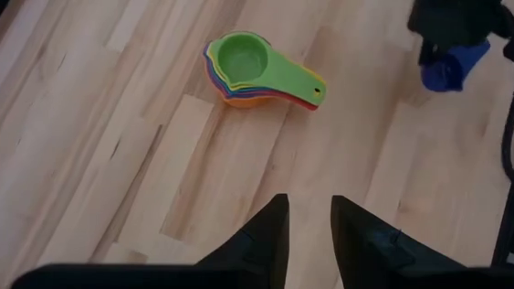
The left-right offset of the green measuring cup seen at [252, 65] with respect to the end effector is five centimetres left.
The forward distance from the fingertips along the approach axis to the green measuring cup seen at [252, 65] is twenty-seven centimetres.
